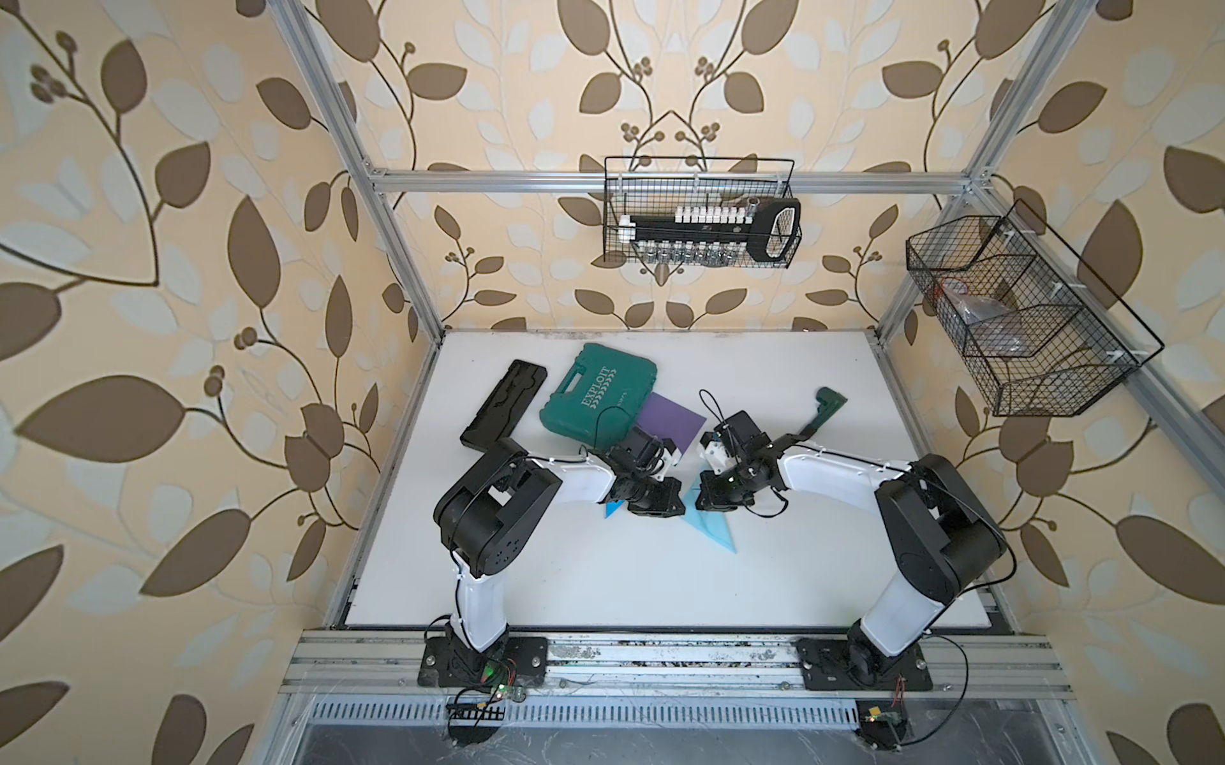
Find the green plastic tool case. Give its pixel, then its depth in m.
(601, 399), 1.036 m
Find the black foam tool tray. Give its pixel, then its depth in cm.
(496, 422), 103.6 cm
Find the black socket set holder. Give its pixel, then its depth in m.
(765, 229), 0.856 m
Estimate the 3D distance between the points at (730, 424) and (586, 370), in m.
0.435
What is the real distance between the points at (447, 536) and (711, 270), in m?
0.843
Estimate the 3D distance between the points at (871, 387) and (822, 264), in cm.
31.4
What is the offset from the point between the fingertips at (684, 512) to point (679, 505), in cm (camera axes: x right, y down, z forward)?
-1.0, -1.8, -1.5
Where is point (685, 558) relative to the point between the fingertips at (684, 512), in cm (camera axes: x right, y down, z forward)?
0.1, 8.6, -1.1
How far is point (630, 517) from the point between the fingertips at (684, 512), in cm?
11.0
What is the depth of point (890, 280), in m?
1.142
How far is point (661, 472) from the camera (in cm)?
86.2
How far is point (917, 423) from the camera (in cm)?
109.7
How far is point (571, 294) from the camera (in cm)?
118.4
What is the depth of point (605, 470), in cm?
68.0
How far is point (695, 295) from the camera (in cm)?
118.3
